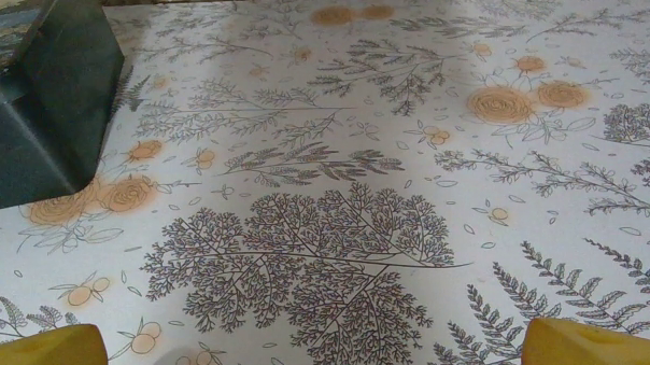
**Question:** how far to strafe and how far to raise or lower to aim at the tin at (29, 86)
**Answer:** 0.144 m to the left, 0.026 m up

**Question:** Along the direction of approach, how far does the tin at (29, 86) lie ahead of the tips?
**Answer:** 0.146 m

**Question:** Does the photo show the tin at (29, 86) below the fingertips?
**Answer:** no

